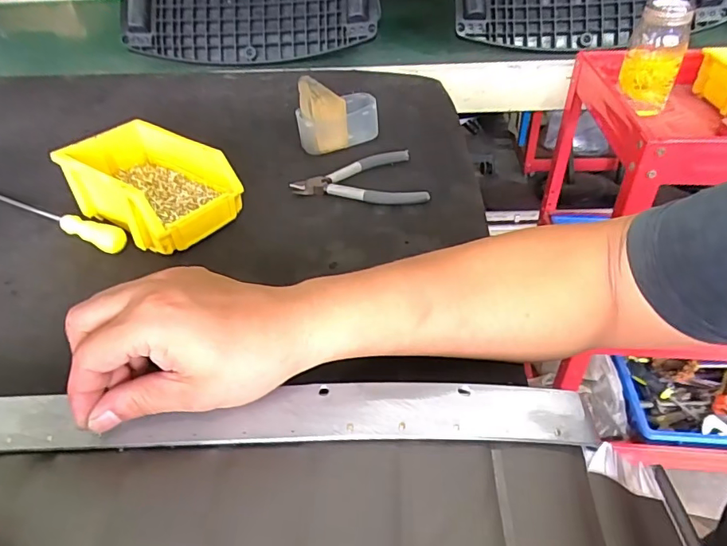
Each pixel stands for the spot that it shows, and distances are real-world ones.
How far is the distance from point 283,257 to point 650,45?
2.286 feet

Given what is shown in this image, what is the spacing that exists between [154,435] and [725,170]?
0.689 metres

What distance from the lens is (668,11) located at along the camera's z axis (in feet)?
2.394

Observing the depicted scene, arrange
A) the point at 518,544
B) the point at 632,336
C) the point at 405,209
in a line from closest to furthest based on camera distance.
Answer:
the point at 518,544, the point at 632,336, the point at 405,209

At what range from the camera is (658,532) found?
285mm

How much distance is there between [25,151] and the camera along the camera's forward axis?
0.649m

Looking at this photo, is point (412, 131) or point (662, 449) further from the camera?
point (662, 449)

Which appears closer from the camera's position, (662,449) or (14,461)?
(14,461)

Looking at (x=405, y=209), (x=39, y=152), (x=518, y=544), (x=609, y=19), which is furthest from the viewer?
(x=609, y=19)

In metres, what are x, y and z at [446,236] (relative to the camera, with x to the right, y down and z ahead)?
(0.077, -0.034, 0.463)

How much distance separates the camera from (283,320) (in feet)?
0.917

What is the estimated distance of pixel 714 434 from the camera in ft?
3.322

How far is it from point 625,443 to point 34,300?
1064 mm

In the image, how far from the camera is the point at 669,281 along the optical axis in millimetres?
299

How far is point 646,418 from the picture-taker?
3.552ft

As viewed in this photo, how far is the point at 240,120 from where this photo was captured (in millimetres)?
708

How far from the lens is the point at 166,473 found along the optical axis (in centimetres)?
26.9

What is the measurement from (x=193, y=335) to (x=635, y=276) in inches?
10.75

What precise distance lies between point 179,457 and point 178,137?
0.342 meters

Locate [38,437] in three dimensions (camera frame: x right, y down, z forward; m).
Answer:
(-0.187, 0.094, 0.283)

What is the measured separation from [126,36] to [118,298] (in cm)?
92.8

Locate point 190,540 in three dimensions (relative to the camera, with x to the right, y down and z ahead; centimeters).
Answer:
(-8.4, 12.9, 24.0)

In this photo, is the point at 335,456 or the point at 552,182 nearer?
the point at 335,456
